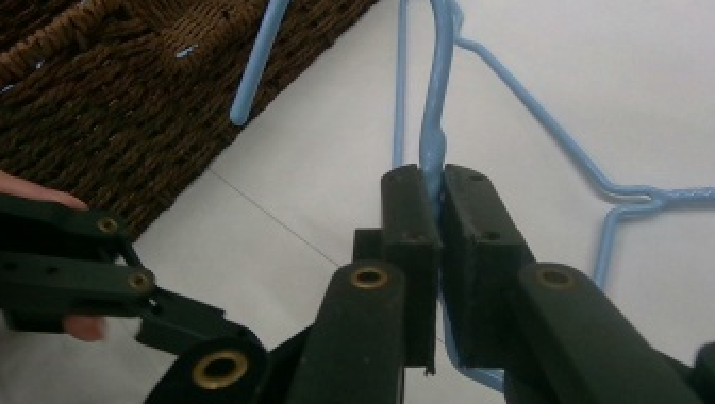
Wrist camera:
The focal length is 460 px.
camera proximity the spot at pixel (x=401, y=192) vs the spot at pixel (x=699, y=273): spot at pixel (x=401, y=192)
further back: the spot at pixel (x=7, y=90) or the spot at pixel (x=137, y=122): spot at pixel (x=137, y=122)
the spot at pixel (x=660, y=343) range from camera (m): 0.16
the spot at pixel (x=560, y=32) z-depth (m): 0.25
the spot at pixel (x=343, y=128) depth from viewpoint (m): 0.27
